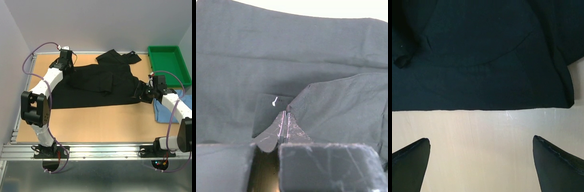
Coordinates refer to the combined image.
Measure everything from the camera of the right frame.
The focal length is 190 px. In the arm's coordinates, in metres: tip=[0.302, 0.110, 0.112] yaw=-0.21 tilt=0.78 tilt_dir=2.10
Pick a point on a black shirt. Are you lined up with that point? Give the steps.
Black shirt: at (467, 57)
Spot straight below the gripper: (523, 113)
Error right in the image ≈ -0.070 m
Error up in the image ≈ 0.060 m
Image right, in the arm's axes = (cos(yaw), sin(yaw)) = (cos(-0.21), sin(-0.21)) = (0.978, -0.208)
Image up, in the arm's axes = (-sin(yaw), cos(yaw)) = (0.208, 0.978)
Move = error right × image right + error up × image up = -0.070 × (0.978, -0.208) + 0.060 × (0.208, 0.978) = (-0.056, 0.073) m
Target = tip + move = (0.302, 0.110) + (-0.056, 0.073) = (0.246, 0.183) m
Length of the move = √((-0.056)² + 0.073²) = 0.092 m
Lined up (within 0.02 m)? 0.092 ≥ 0.02, so no
